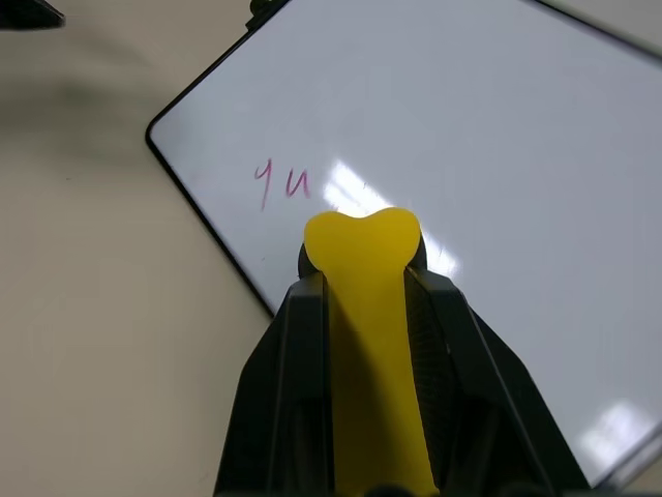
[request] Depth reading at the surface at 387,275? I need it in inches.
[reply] 4.0 in
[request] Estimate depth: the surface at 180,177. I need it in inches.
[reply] 8.5 in
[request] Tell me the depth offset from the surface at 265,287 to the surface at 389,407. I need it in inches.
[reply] -3.6 in
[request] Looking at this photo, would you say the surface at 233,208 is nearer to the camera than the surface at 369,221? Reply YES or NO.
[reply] NO
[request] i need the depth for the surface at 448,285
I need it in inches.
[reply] 3.3 in
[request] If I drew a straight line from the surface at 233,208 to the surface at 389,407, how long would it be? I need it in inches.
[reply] 5.4 in
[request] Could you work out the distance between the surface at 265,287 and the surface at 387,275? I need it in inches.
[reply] 3.6 in
